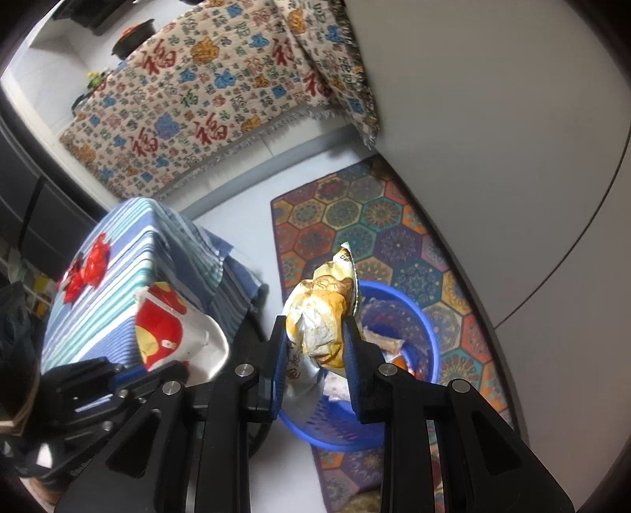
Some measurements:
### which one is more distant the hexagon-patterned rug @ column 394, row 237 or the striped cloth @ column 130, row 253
It's the hexagon-patterned rug.

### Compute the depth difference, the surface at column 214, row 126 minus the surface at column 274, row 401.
67.1 centimeters behind.

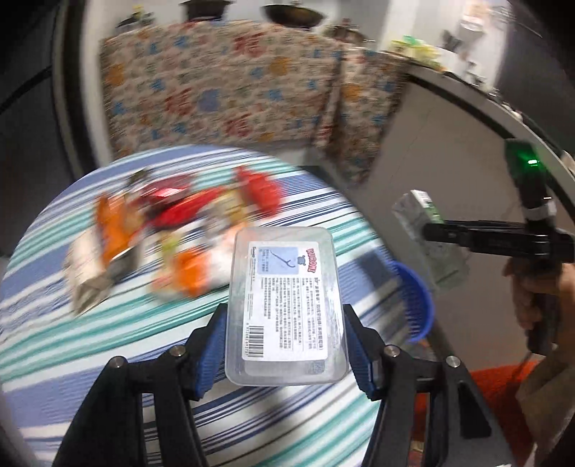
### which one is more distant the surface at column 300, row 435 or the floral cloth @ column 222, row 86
It's the floral cloth @ column 222, row 86.

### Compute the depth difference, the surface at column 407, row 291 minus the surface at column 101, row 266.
41.5 centimeters behind.

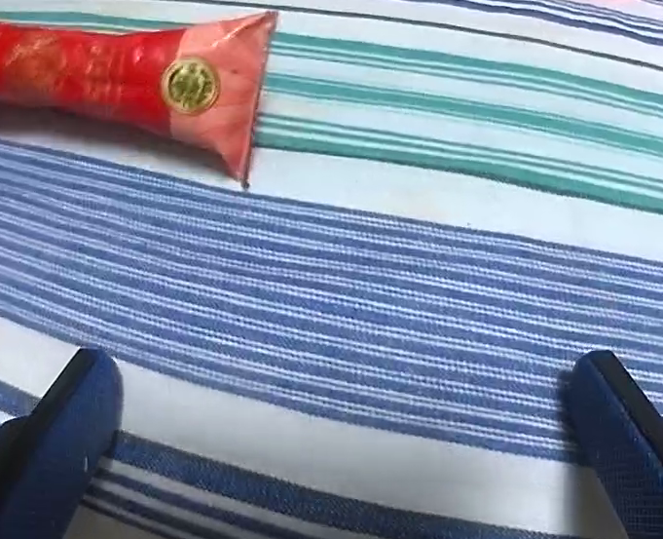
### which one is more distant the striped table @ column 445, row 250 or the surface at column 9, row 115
It's the surface at column 9, row 115.

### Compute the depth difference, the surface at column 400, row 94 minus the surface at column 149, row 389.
4.2 centimeters behind.

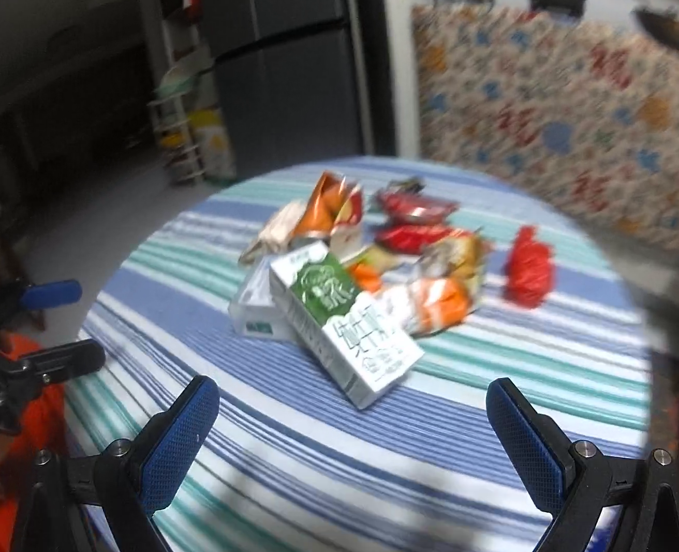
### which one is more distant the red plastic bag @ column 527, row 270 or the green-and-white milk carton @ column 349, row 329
It's the red plastic bag.

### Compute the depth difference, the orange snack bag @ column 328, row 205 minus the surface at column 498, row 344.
6.9 centimeters behind.

